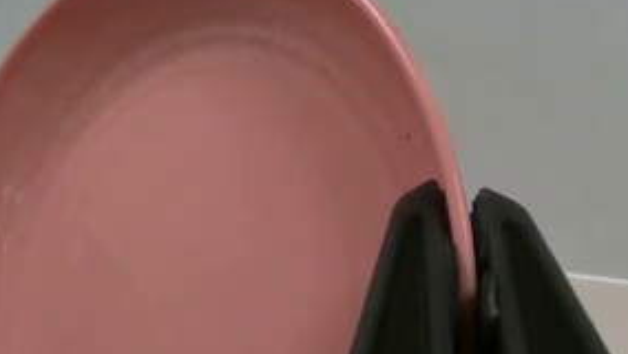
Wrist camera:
Input: Who's closer to the camera, pixel (359, 116) or the plate at (151, 297)?
Output: Pixel (359, 116)
Input: Tell me if pixel (370, 186) is beyond 200 millimetres from the camera. Write 1 for yes and 0 for no.
Output: 0
Input: From where this photo was taken, how far away is pixel (189, 304) (mm)?
Output: About 167 millimetres
